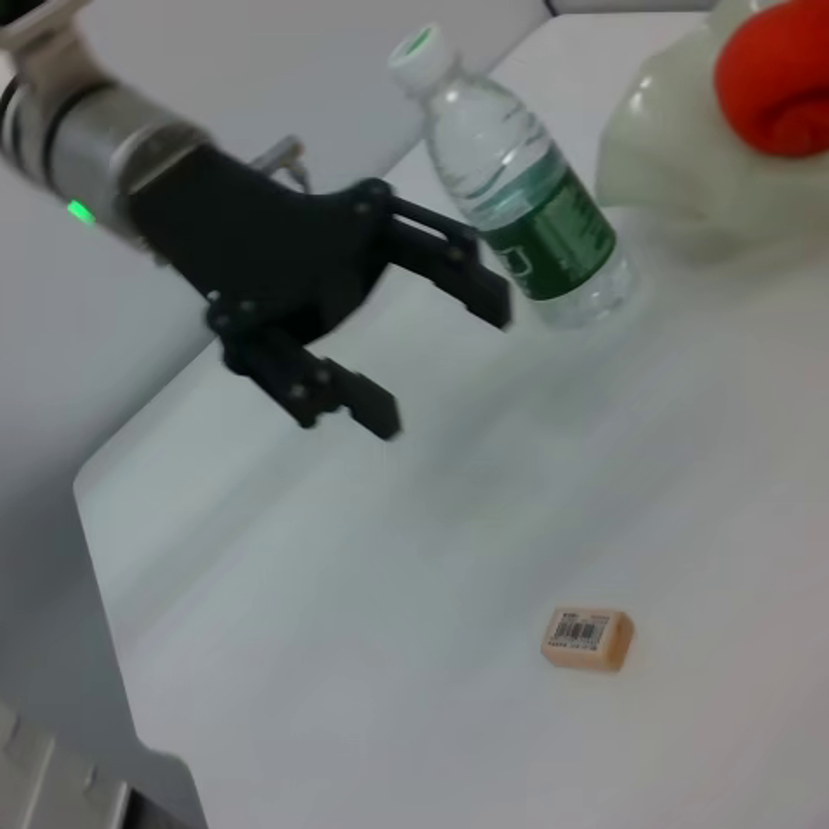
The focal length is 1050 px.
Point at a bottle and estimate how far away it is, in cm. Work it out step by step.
Position in the image: (513, 176)
Endpoints: (412, 37), (600, 312)
Size in pixels = √((600 − 412)² + (312 − 37)²) = 333 px
Actual size ≈ 17.8 cm
Distance = focal length × actual size ÷ size in pixels = 1050 × 17.8 ÷ 333 = 56.1 cm
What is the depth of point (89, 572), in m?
0.995
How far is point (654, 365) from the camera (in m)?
0.530
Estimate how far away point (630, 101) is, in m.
0.615
